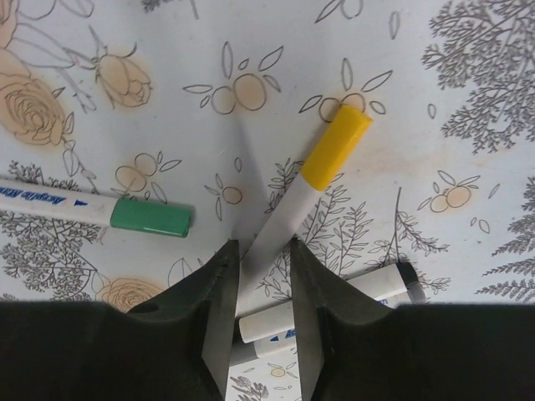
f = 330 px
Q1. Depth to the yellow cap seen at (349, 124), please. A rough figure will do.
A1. 11 cm

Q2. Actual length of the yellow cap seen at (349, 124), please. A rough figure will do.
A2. 3 cm

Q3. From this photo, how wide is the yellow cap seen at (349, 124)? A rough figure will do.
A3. 1 cm

